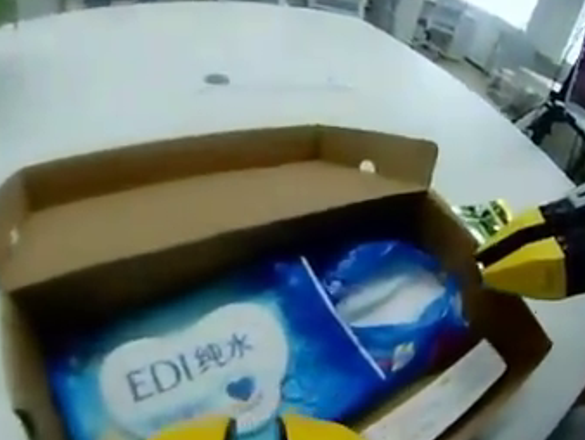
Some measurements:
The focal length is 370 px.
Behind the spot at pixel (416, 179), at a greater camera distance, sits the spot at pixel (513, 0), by 320.2 cm.
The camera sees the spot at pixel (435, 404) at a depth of 17.4 cm.
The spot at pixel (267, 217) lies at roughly 21.6 cm from the camera.
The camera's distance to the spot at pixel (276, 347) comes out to 20.2 cm.
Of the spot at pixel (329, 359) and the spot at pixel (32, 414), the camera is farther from the spot at pixel (329, 359).
